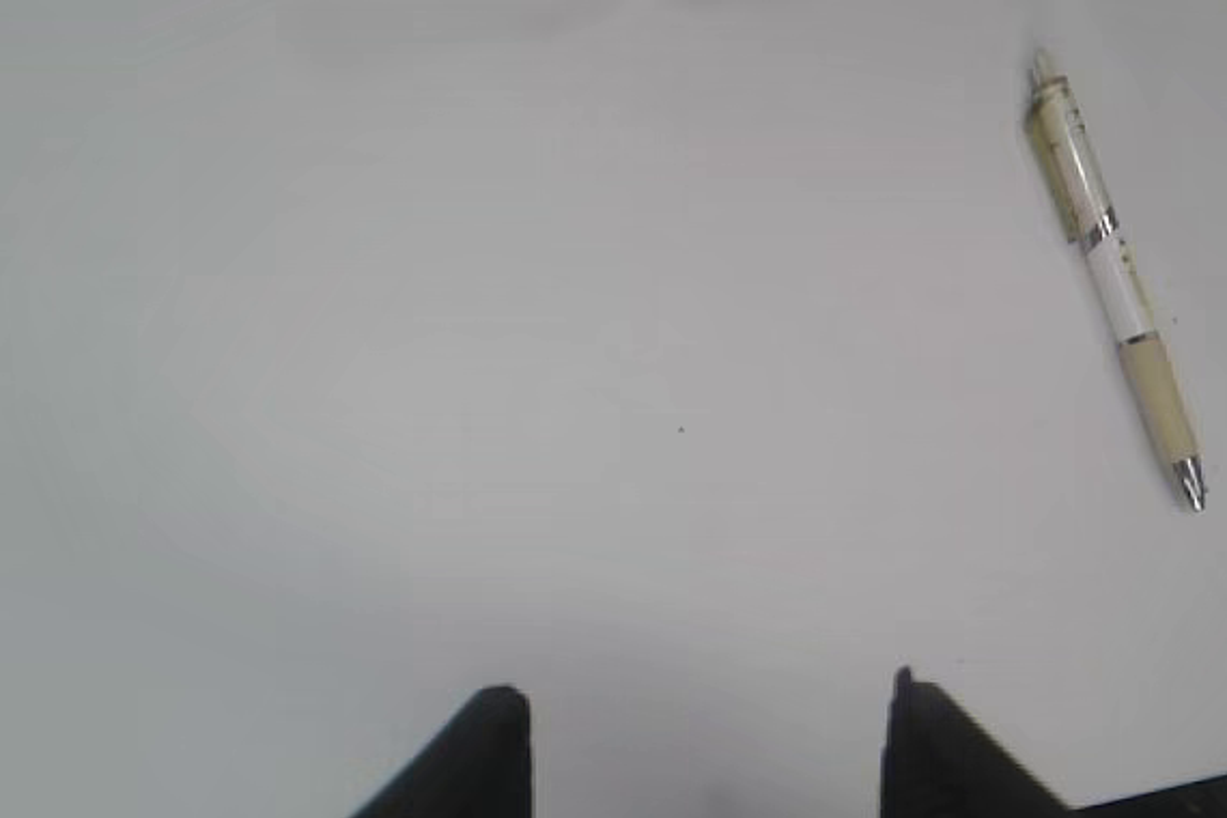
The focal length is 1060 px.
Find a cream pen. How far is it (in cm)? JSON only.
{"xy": [1113, 270], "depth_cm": 32.1}
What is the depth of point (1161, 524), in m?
0.324
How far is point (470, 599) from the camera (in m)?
0.302
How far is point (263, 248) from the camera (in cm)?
30.6
